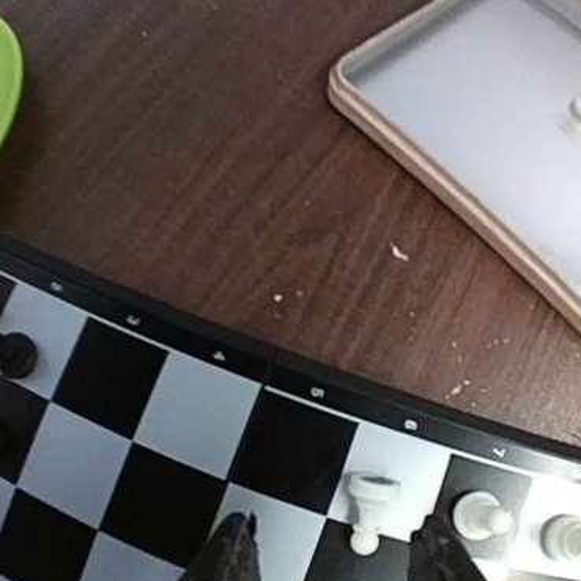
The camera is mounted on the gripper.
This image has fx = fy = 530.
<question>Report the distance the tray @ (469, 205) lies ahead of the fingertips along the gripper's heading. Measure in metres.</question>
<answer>0.131 meters</answer>
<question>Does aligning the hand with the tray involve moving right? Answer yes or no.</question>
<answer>yes</answer>
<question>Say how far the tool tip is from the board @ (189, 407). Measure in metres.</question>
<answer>0.080 meters</answer>
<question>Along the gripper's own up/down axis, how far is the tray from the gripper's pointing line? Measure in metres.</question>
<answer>up 0.025 meters</answer>
